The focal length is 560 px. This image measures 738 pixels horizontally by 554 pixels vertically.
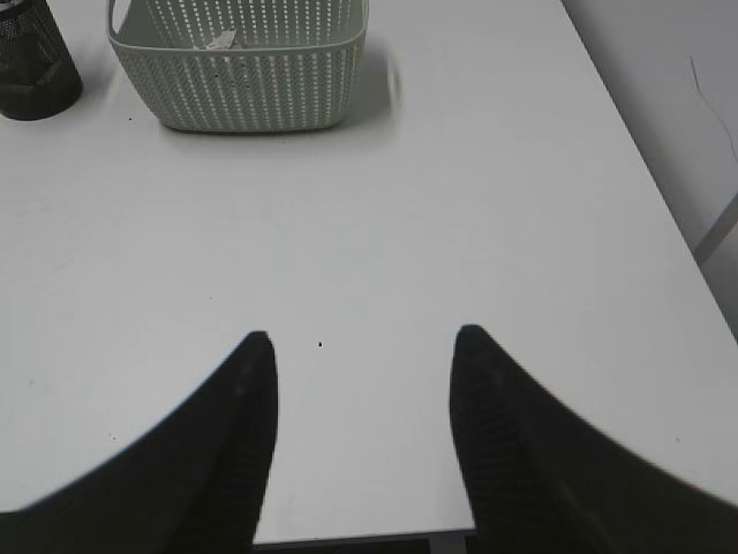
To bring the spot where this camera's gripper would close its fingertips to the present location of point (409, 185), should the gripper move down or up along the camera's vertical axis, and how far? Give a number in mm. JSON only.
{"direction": "up", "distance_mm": 83}

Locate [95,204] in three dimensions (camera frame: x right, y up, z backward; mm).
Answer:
(-217, 40, -446)

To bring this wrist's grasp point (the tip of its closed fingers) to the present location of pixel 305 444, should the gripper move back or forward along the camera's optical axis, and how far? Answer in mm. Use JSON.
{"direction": "forward", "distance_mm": 208}

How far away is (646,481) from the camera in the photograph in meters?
0.068

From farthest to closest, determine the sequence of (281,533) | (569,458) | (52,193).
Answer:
(52,193) → (281,533) → (569,458)

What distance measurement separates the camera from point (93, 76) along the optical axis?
547 mm

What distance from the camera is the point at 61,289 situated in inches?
15.62

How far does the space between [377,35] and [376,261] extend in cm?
29.5

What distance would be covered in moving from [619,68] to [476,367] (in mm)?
557

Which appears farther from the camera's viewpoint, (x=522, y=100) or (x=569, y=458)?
(x=522, y=100)

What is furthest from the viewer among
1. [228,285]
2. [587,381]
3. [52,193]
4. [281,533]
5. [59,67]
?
[59,67]

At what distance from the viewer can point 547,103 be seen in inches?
20.52

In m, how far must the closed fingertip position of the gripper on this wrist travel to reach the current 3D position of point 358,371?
0.241

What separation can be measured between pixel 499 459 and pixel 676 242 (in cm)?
39.3

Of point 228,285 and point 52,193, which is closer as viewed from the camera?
point 228,285

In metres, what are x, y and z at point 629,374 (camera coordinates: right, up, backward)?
(0.161, -0.074, -0.356)

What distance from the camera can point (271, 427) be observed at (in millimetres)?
113

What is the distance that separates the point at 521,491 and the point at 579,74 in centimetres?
54.4

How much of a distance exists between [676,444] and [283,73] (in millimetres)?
366

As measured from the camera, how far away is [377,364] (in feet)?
1.181

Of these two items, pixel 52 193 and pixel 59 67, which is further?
pixel 59 67

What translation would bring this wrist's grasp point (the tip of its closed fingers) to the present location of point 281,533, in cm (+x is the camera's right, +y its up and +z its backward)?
(-4.6, -12.1, -18.0)

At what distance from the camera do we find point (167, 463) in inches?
2.85

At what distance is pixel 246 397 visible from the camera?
93mm

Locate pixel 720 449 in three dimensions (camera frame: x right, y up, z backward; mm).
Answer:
(200, -111, -328)

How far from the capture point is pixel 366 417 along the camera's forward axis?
33.9 centimetres

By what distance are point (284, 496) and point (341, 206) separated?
0.218 m
